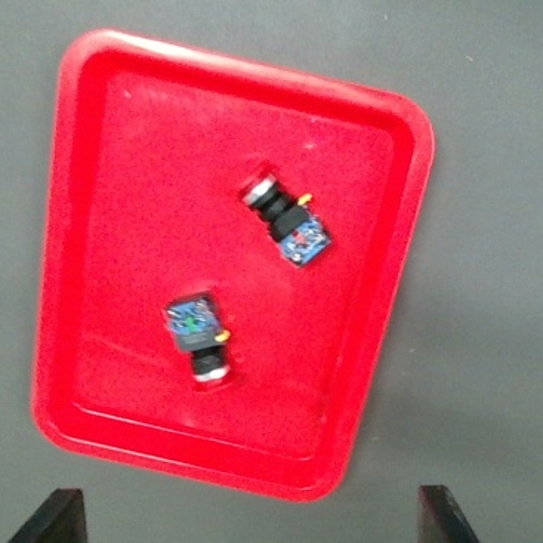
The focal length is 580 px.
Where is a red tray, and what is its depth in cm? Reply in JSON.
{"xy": [164, 127], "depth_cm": 42.6}
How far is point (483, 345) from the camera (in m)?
0.466
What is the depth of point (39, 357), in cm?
46.1
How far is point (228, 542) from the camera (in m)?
0.538
